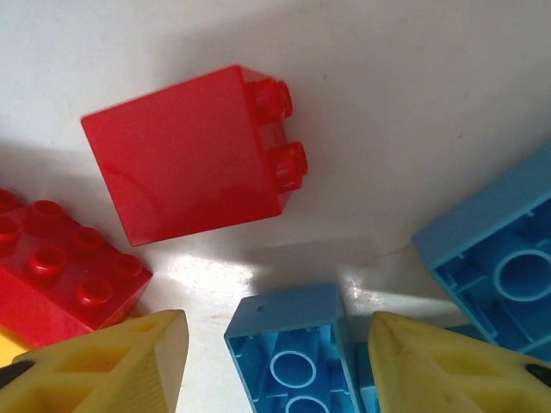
Euclidean distance the red brick @ (189, 155) to the spot at pixel (89, 21) (m)	0.063
distance camera to the red brick @ (189, 155) (m)	0.071
the upturned blue brick @ (293, 349) camera distance (m)	0.092
camera-to-spot at pixel (89, 21) distance (m)	0.098
farther target (the spot at pixel (248, 252), the spot at pixel (269, 132))	spot at pixel (248, 252)
the spot at pixel (149, 121) compared to the spot at pixel (104, 20), nearer	spot at pixel (149, 121)
the spot at pixel (119, 329) depth (from camera) (m)	0.078
estimated depth of the spot at pixel (422, 153) (m)	0.093
